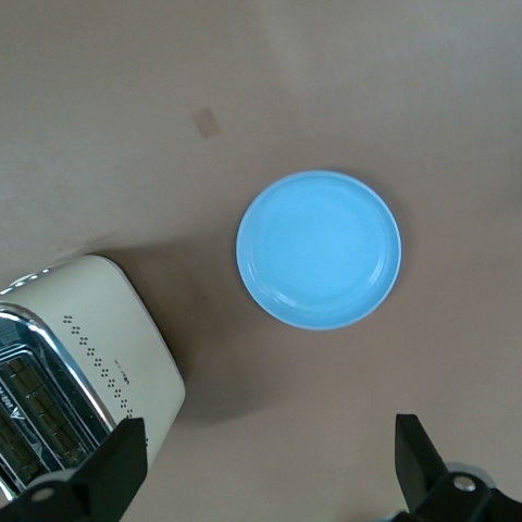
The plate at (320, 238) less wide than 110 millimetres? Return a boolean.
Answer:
False
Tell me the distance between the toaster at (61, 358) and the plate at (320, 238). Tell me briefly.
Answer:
Approximately 304 millimetres.
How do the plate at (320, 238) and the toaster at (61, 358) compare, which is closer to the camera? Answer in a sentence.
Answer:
The toaster is nearer the lens.
